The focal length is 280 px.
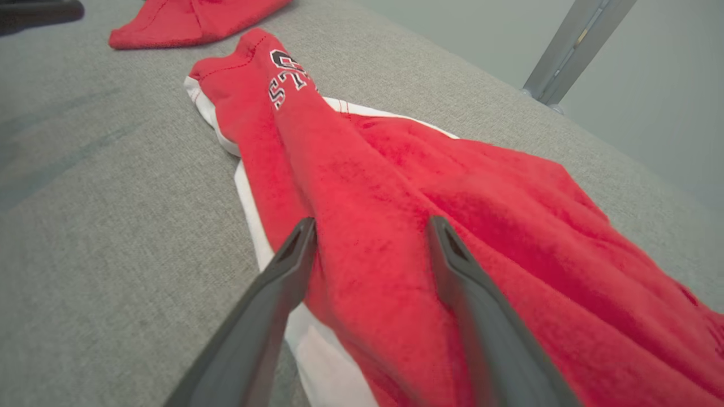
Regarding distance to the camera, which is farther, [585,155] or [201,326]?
[585,155]

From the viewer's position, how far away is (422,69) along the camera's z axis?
0.27m

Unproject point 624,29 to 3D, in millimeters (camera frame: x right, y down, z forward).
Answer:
(390, -260, 396)

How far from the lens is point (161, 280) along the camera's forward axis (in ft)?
0.42

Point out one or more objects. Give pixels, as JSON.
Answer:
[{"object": "red cloth", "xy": [396, 225]}]

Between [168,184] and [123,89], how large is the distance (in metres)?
0.10

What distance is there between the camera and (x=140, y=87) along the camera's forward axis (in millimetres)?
196

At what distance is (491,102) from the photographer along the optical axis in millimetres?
257

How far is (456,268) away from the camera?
0.08m

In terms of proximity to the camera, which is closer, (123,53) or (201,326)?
(201,326)

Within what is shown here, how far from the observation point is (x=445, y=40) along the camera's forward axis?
58.4 cm

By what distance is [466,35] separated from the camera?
21.64 inches

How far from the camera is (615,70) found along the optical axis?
1.410 feet

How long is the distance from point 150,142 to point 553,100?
24.36 inches

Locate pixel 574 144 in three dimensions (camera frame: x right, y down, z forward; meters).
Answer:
(0.184, -0.051, 0.240)

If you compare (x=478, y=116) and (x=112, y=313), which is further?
(x=478, y=116)

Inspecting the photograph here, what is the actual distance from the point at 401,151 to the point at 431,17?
1.889 feet

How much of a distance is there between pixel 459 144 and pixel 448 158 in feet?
0.07
